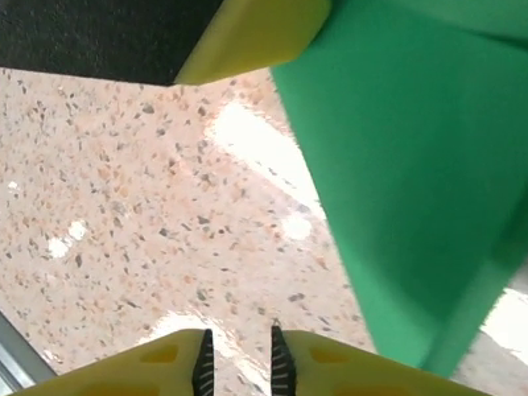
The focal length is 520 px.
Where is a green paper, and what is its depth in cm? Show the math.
Pixel: (425, 120)
Opposite edges: (285, 106), (505, 224)
Size in the image = √((505 − 285)² + (224 − 106)²) = 250 px
Actual size ≈ 5.7 cm
Depth = focal length × actual size ÷ size in the image = 520 × 5.7 ÷ 250 = 11.9 cm
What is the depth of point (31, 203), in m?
0.207
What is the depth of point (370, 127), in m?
0.120
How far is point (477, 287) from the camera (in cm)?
11.4
